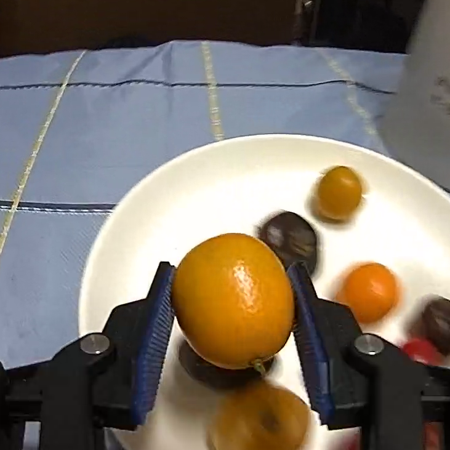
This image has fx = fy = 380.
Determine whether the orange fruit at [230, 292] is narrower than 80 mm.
Yes
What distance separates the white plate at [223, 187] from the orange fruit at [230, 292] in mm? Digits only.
162
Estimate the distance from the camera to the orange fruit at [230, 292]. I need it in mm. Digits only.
97
